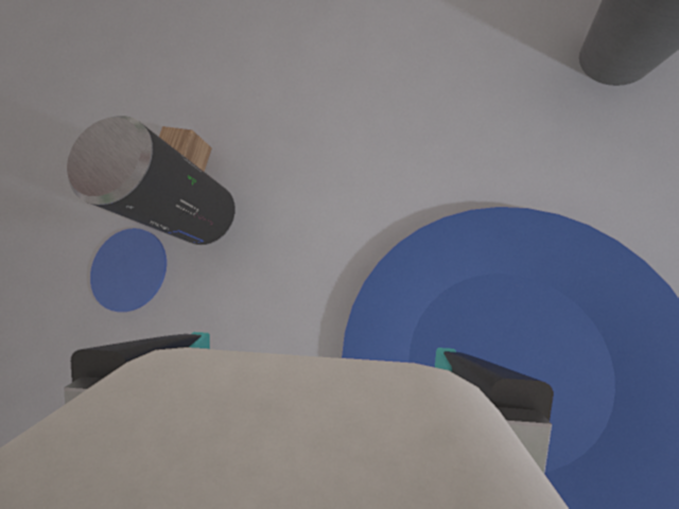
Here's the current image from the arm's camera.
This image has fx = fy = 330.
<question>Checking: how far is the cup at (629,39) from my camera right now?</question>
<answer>24.2 cm</answer>
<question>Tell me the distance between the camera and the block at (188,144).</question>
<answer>31.9 cm</answer>
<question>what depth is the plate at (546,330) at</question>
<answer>25.3 cm</answer>
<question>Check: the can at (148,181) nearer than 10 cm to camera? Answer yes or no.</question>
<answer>no</answer>
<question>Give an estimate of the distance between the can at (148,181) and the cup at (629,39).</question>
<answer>36.0 cm</answer>
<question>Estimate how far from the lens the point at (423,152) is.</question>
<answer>30.7 cm</answer>
